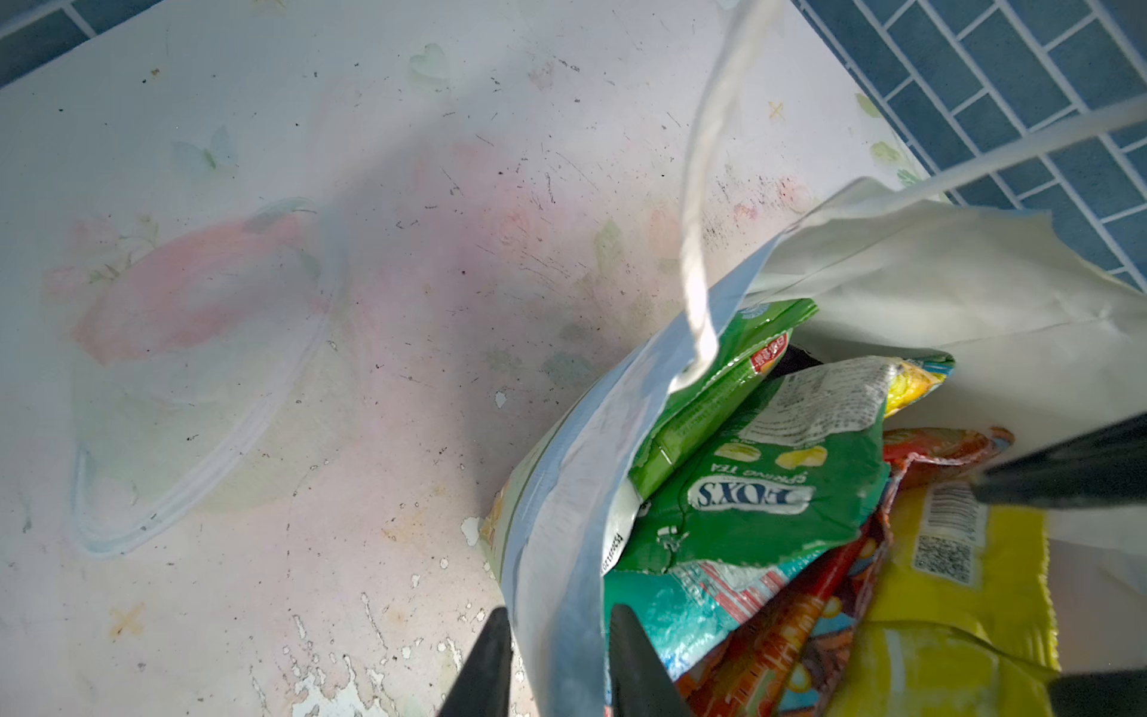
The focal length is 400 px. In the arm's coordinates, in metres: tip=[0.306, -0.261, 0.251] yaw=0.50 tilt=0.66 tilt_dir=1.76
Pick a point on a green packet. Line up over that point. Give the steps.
Green packet: at (774, 494)
Where the gripper would land: (560, 612)
Offset right in the picture ≈ 0.101 m
Offset up in the picture ≈ 0.018 m
Picture right, in the arm's axes = (cos(yaw), sin(yaw)) = (cos(0.50), sin(0.50)) = (0.878, 0.479)
Picture up, in the arm's axes = (-sin(yaw), cos(yaw)) = (-0.479, 0.878)
Move = offset right × picture right + offset up × picture up = 0.101 × (0.878, 0.479) + 0.018 × (-0.479, 0.878) = (0.080, 0.064) m
Goal = tip + move = (0.306, -0.261) + (0.080, 0.064) = (0.386, -0.197) m
Length of the move = √(0.080² + 0.064²) = 0.102 m
Lined up before moving (within 0.02 m)? 0.102 ≥ 0.02, so no
